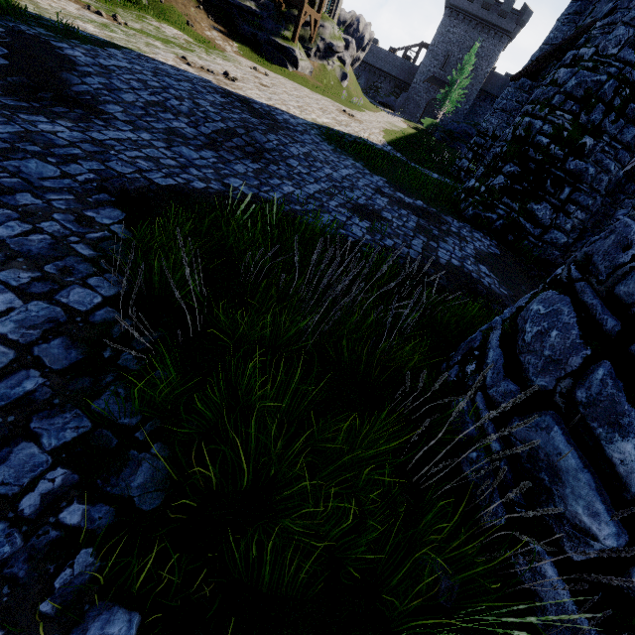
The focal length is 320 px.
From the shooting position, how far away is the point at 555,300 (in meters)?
2.85

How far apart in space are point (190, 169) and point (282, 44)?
22.7 metres

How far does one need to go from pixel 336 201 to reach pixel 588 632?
7.24 meters

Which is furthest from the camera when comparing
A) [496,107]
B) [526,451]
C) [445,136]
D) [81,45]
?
[445,136]

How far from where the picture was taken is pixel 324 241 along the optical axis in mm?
5562

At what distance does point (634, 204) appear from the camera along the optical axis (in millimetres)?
2758

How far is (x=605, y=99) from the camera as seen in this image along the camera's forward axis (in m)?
8.68

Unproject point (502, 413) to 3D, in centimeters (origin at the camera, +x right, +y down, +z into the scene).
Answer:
(165, 86, 284)

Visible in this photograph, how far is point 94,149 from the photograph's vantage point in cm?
470

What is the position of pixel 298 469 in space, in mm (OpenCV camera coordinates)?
(-143, 1126, 2348)

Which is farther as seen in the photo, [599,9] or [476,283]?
[599,9]

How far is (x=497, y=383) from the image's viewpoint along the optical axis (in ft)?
9.63

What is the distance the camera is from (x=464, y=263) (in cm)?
760

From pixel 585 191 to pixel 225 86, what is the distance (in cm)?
1205

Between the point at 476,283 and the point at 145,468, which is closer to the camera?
the point at 145,468

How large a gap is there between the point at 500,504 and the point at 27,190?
217 inches

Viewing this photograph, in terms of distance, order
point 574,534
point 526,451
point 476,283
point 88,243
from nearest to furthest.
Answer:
point 574,534, point 526,451, point 88,243, point 476,283

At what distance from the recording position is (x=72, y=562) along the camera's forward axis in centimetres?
162

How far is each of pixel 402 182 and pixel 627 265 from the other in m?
10.7

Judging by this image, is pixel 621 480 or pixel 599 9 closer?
pixel 621 480

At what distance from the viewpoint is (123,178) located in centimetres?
441

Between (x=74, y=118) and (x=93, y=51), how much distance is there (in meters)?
3.90

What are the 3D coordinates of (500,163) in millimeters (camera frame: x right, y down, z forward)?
(6198, -5224, 10750)
